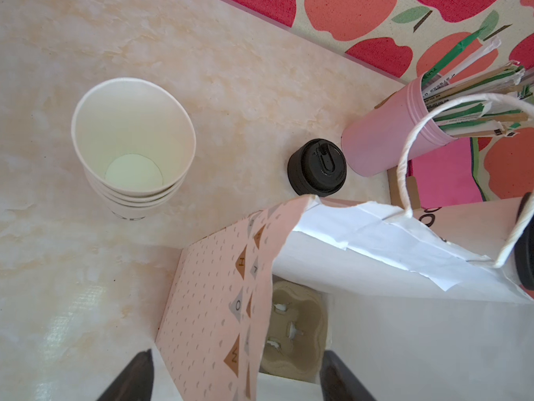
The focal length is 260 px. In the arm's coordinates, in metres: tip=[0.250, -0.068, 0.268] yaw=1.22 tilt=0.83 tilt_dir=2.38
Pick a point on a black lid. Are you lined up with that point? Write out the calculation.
Black lid: pixel (316, 170)
Where the gripper would land if it went straight down: (152, 312)
Error right in the picture ≈ 0.216 m
Error up in the picture ≈ 0.189 m
Picture right, in the arm's axes = (cos(yaw), sin(yaw)) = (cos(1.22), sin(1.22)) = (0.344, 0.939)
Picture up, in the arm's axes = (-sin(yaw), cos(yaw)) = (-0.939, 0.344)
Move = error right · picture right + error up · picture up = 0.216 · (0.344, 0.939) + 0.189 · (-0.939, 0.344) = (-0.103, 0.268) m
New position = tip + move = (0.250, -0.068) + (-0.103, 0.268) = (0.147, 0.200) m
Length of the move = √((-0.103)² + 0.268²) = 0.287 m
Lined up (within 0.02 m)? 0.287 ≥ 0.02, so no
